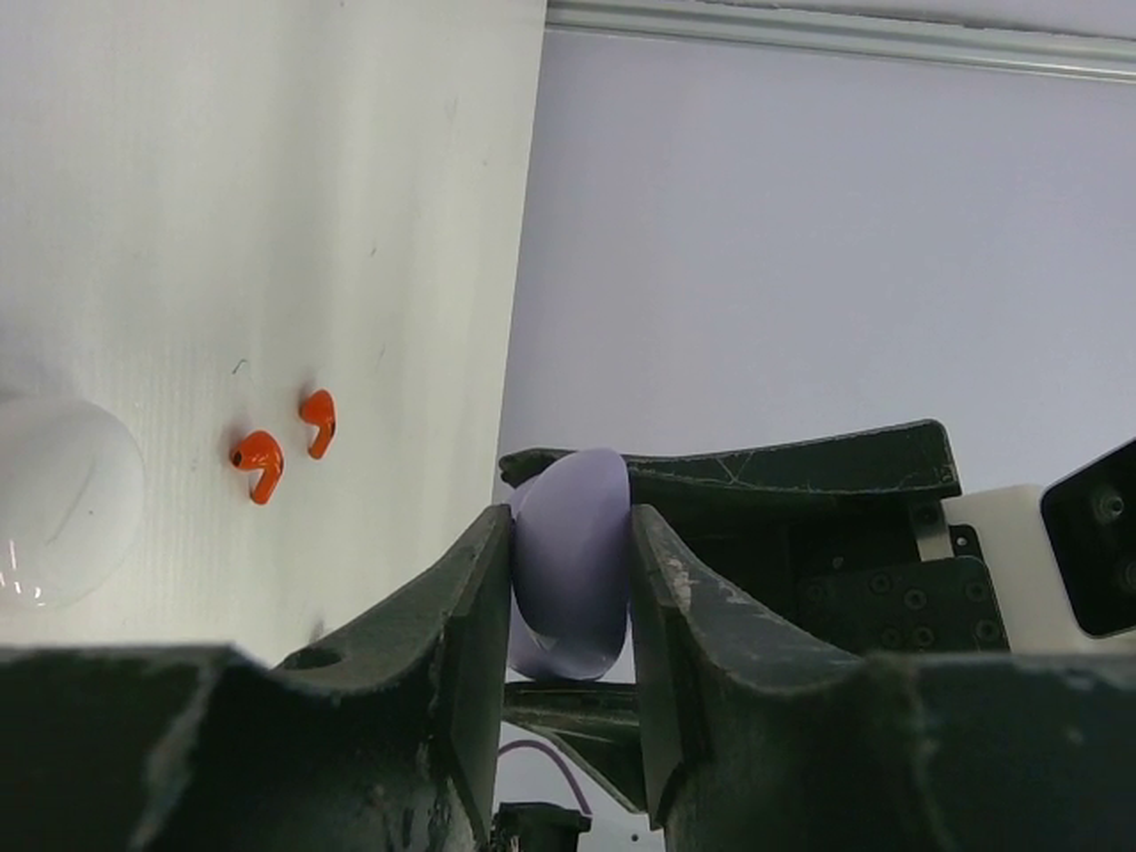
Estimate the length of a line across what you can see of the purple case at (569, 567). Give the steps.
Real size ≈ 4.6 cm
Edge pixels: (568, 679), (571, 453)
Apparent size = √((571 - 568)² + (679 - 453)²) = 226 px
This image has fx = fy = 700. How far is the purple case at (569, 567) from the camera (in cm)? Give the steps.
Depth = focal length · real size / apparent size = 700 · 4.6 / 226 = 14.2 cm
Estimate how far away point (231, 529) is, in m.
0.250
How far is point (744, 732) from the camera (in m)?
0.050
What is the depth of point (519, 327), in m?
0.794
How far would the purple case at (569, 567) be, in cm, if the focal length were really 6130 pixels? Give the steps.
Depth = focal length · real size / apparent size = 6130 · 4.6 / 226 = 124.8 cm
